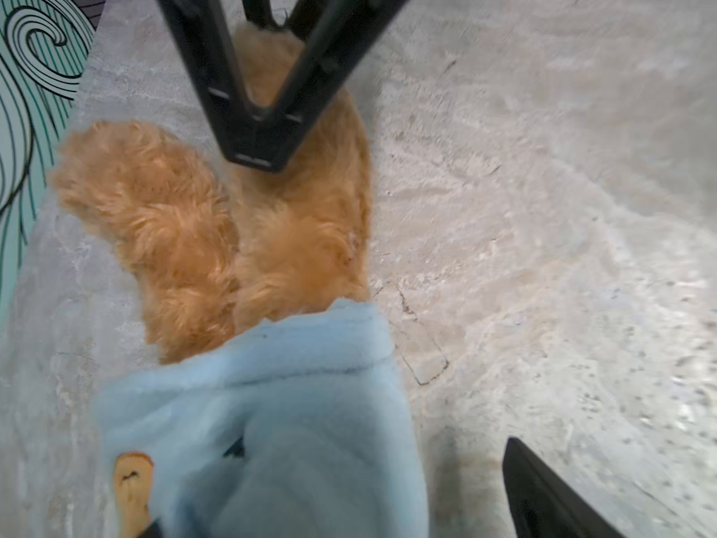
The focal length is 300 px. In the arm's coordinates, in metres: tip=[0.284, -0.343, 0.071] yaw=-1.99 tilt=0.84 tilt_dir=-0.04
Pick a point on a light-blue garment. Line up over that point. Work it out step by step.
Light-blue garment: at (259, 497)
Spot straight below the gripper: (425, 424)
Offset right in the picture ≈ -0.017 m
Offset up in the picture ≈ -0.004 m
Picture right, in the arm's axes = (cos(yaw), sin(yaw)) = (cos(-1.99), sin(-1.99)) = (-0.407, -0.913)
Picture up, in the arm's axes = (-sin(yaw), cos(yaw)) = (0.913, -0.407)
Move = offset right * picture right + offset up * picture up = -0.017 * (-0.407, -0.913) + (-0.004) * (0.913, -0.407) = (0.003, 0.017) m
New position = tip + move = (0.284, -0.343) + (0.003, 0.017) = (0.287, -0.326) m
Distance to move = sqrt(0.003^2 + 0.017^2) = 0.017 m
Lined up already (within 0.02 m)? 0.017 < 0.02, so yes
